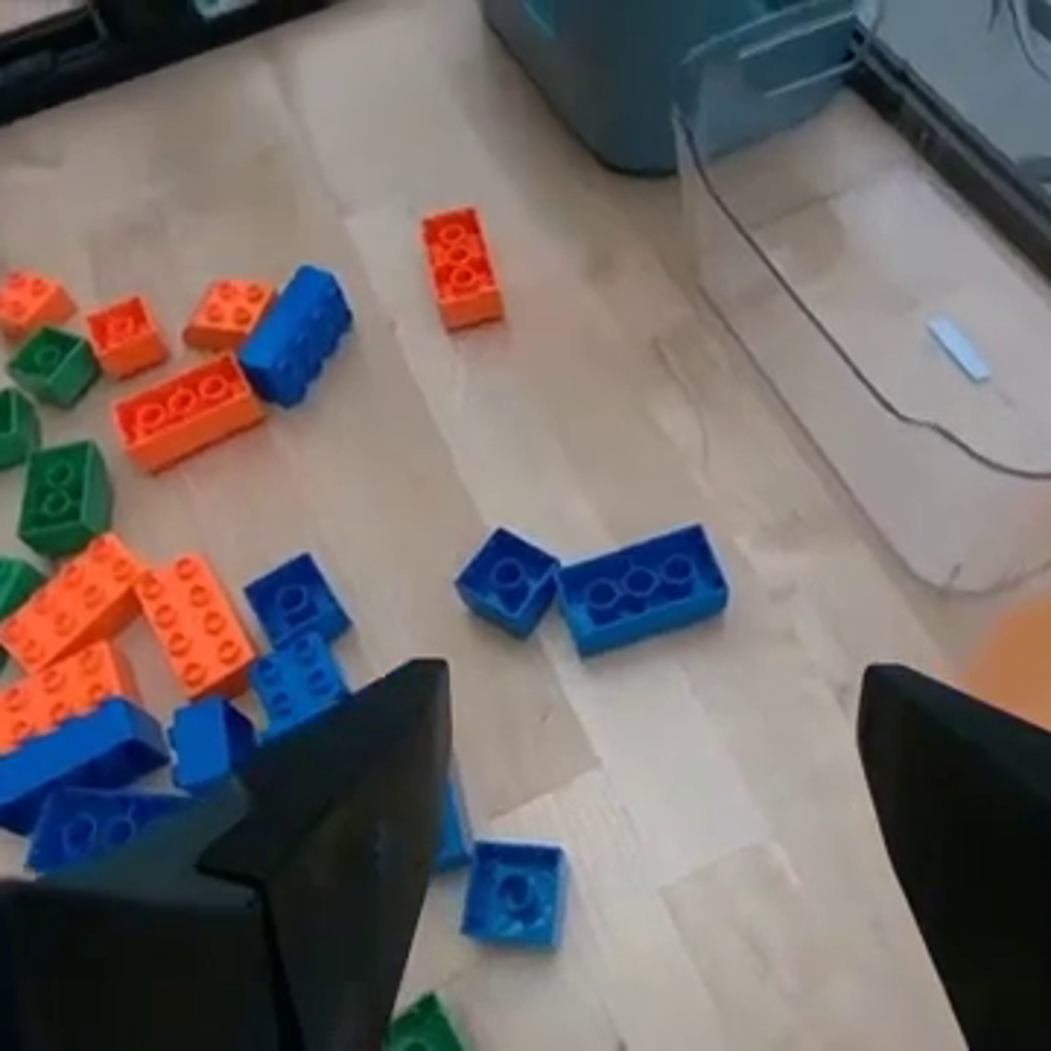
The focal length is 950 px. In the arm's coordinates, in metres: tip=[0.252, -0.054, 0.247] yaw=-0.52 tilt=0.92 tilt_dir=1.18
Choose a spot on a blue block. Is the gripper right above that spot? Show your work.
Blue block: pixel (646, 588)
Going straight down, the gripper lands at: (727, 975)
Error right in the image ≈ -0.022 m
Error up in the image ≈ 0.143 m
Image right, in the arm's axes = (cos(yaw), sin(yaw)) = (cos(-0.52), sin(-0.52)) = (0.868, -0.497)
Image up, in the arm's axes = (-sin(yaw), cos(yaw)) = (0.497, 0.868)
Move = error right * image right + error up * image up = -0.022 * (0.868, -0.497) + 0.143 * (0.497, 0.868) = (0.052, 0.135) m
Goal = tip + move = (0.252, -0.054) + (0.052, 0.135) = (0.304, 0.081) m
Distance to move = sqrt(0.052^2 + 0.135^2) = 0.145 m
Lined up (within 0.02 m)? 0.145 >= 0.02, so no
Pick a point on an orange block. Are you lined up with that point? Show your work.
Orange block: pixel (199, 407)
Going straight down, the gripper lands at: (727, 975)
Error right in the image ≈ -0.230 m
Error up in the image ≈ 0.245 m
Image right, in the arm's axes = (cos(yaw), sin(yaw)) = (cos(-0.52), sin(-0.52)) = (0.868, -0.497)
Image up, in the arm's axes = (-sin(yaw), cos(yaw)) = (0.497, 0.868)
Move = error right * image right + error up * image up = -0.230 * (0.868, -0.497) + 0.245 * (0.497, 0.868) = (-0.078, 0.327) m
Goal = tip + move = (0.252, -0.054) + (-0.078, 0.327) = (0.174, 0.273) m
Distance to move = sqrt((-0.078)^2 + 0.327^2) = 0.336 m
Lined up (within 0.02 m)? 0.336 >= 0.02, so no
